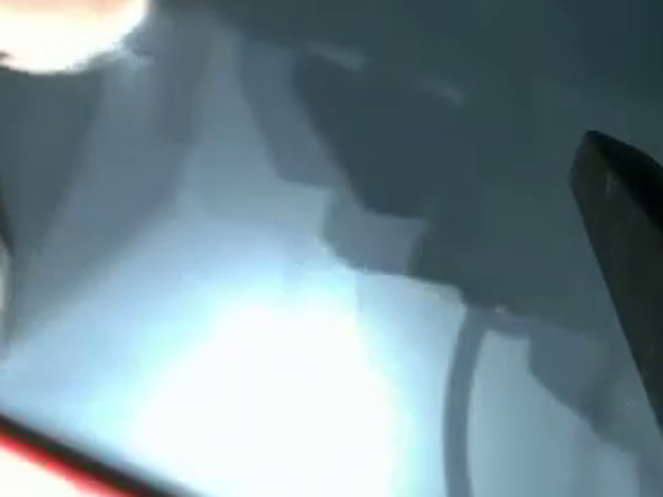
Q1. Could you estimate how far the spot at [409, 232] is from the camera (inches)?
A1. roughly 7.9in

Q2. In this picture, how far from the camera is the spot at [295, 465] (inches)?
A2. roughly 8.4in

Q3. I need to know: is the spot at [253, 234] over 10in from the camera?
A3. no

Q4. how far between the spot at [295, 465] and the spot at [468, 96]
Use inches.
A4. roughly 4.2in

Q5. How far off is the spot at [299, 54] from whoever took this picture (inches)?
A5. roughly 7.9in

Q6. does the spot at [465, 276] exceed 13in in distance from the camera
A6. no

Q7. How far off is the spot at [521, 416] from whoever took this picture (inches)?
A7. roughly 7.8in

